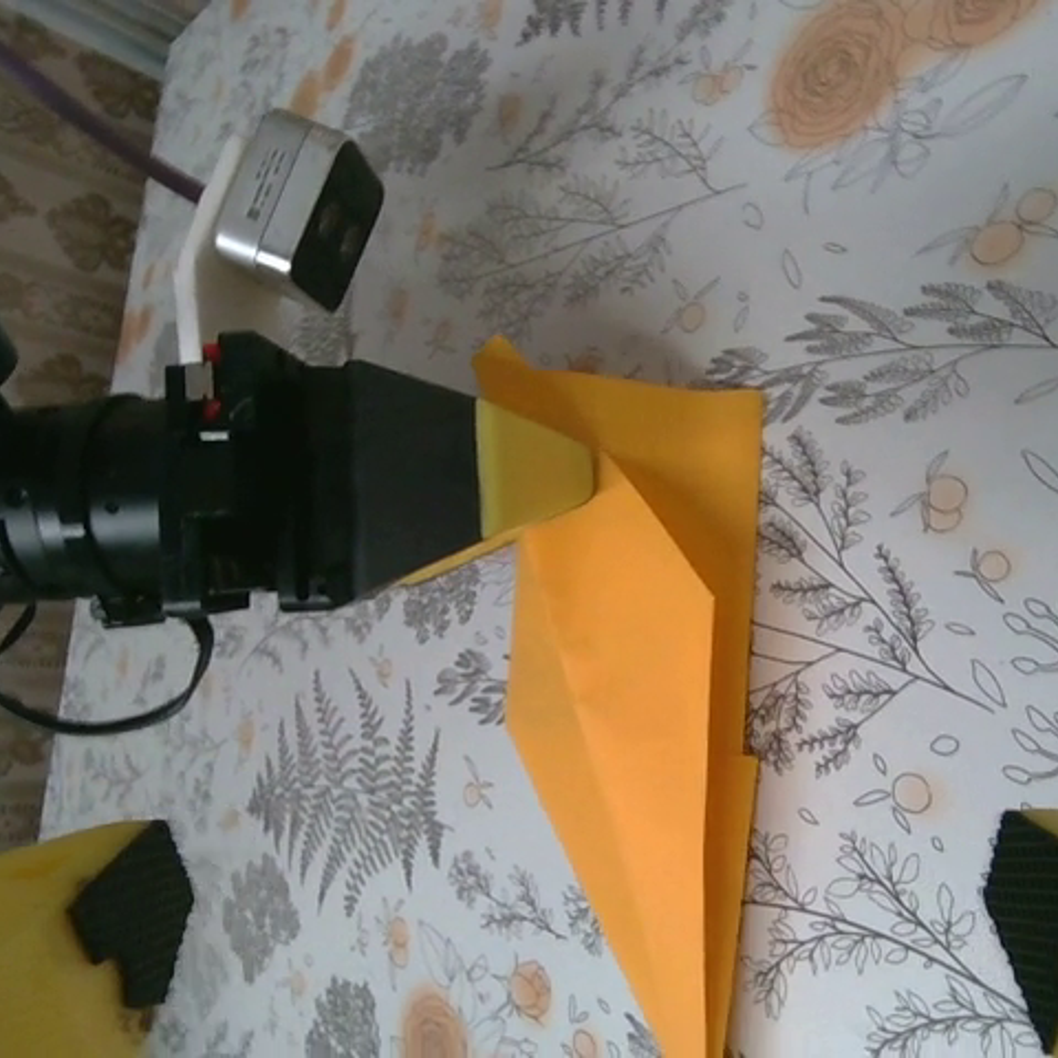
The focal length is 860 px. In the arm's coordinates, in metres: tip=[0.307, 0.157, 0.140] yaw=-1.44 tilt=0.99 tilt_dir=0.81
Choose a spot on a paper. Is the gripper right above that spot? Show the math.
Paper: at (633, 600)
Going straight down, the gripper lands at: (1004, 805)
Gap right in the picture: about -0.078 m
Gap up in the picture: about 0.053 m
Picture right, in the arm's axes = (cos(yaw), sin(yaw)) = (cos(-1.44), sin(-1.44)) = (0.130, -0.991)
Picture up, in the arm's axes = (-sin(yaw), cos(yaw)) = (0.991, 0.130)
Move = gap right * picture right + gap up * picture up = -0.078 * (0.130, -0.991) + 0.053 * (0.991, 0.130) = (0.042, 0.084) m
Goal = tip + move = (0.307, 0.157) + (0.042, 0.084) = (0.349, 0.241) m
Distance to move = sqrt(0.042^2 + 0.084^2) = 0.094 m
Lined up (within 0.02 m)? 0.094 >= 0.02, so no
